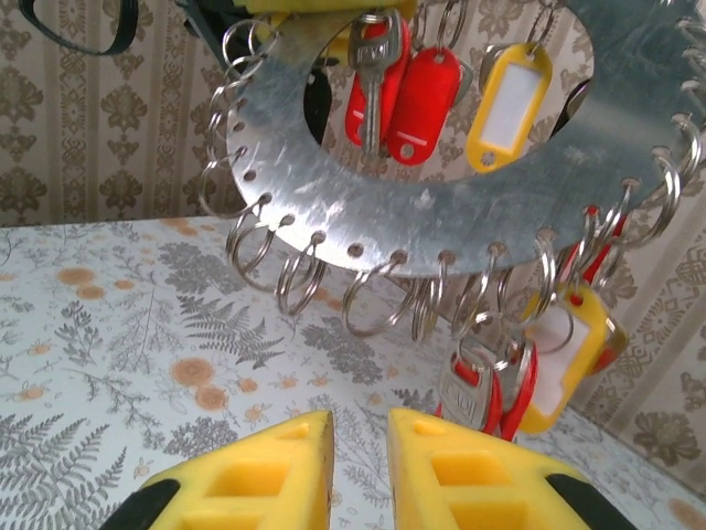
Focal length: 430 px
Find the left/right offset of the yellow key tag near (521, 76) relative to the tips of the gripper. In m, please. Roughly is fine.
right 0.06 m
How far ahead of the fingertips is the red tag near (432, 77), measured along the gripper's pointing direction in m? Roughly is fine.
0.11 m
Does the red tag near (432, 77) lie on the left-hand or right-hand side of the gripper?
right
Are you pointing at the small silver key near (371, 54) closely enough that the miss is under 0.04 m?
no
